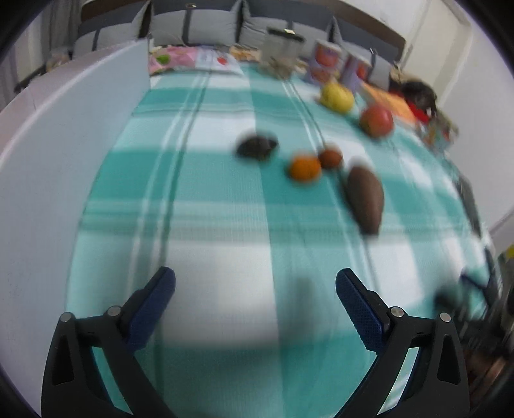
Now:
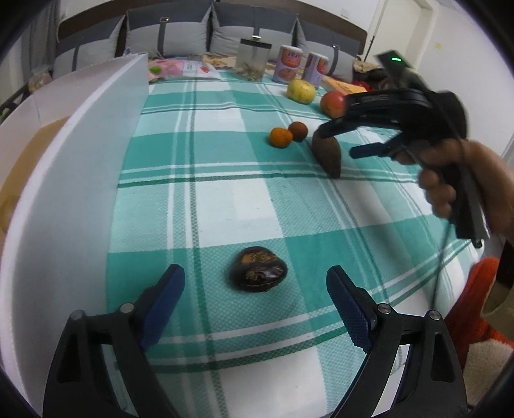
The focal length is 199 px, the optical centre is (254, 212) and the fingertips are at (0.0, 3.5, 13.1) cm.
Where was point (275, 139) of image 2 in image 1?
[297, 172]
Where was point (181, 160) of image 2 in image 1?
[158, 192]
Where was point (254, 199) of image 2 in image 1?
[249, 272]
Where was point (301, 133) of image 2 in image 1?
[333, 160]
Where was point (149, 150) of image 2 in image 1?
[123, 172]
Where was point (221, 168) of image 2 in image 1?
[210, 212]
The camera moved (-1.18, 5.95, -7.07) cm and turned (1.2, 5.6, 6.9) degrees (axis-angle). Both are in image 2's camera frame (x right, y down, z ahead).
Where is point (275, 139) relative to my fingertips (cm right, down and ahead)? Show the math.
Same point in image 1: (297, 172)
Lens distortion: too large to triangulate
Depth by eye ≈ 25.6 cm
Right of the camera ≈ 2.8 cm
Down from the camera ≈ -9.9 cm
From the fingertips = (right, down, depth) - fingertips = (2.8, -9.9, 25.6) - (0.0, 3.5, 13.1) = (2.8, -13.4, 12.5) cm
Between the fingers? no
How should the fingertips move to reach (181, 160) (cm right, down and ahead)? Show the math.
Same point in image 1: (158, 192)
Lens distortion: small
Corrected for the turn = (158, 192) rotated by (-1.2, -5.6, -6.9) degrees = (131, 209)
Parallax in x = 131 - 181 = -50 px
Pixels from centre = 131 - 254 = -123 px
Depth = (focal length * move right - pixels from centre * move ahead) / parallax = (199 * (-1.18) - (-123) * (-7.07)) / (-50) = (-234.82 - 869.61) / (-50) = -1104.43 / (-50) = 22.1 cm
Right of the camera ≈ -8.7 cm
Down from the camera ≈ -6.3 cm
From the fingertips = (right, down, depth) - fingertips = (-8.7, -6.3, 22.1) - (0.0, 3.5, 13.1) = (-8.7, -9.8, 9.0) cm
Between the fingers? no
